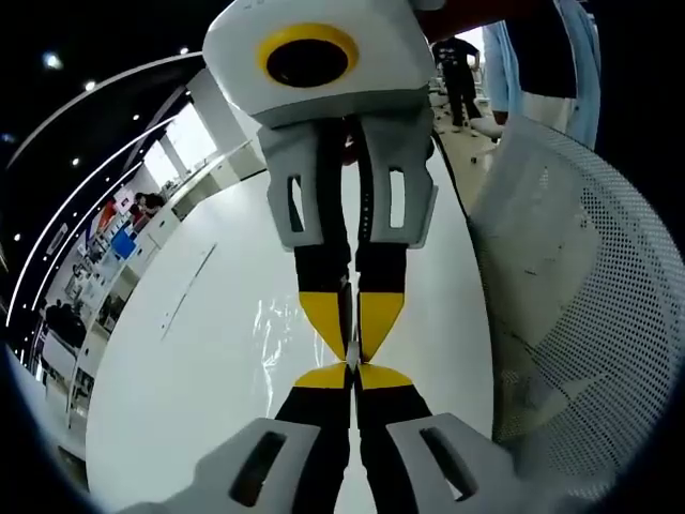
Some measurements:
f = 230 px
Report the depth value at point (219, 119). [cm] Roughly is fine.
I'd say 321cm.
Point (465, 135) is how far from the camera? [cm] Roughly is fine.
224cm or so.
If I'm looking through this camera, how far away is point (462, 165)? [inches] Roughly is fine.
The depth is 70in.
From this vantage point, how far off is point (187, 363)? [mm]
That's 277mm.
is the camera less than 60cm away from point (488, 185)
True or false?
true
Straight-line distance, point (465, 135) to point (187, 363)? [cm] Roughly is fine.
311cm or so.
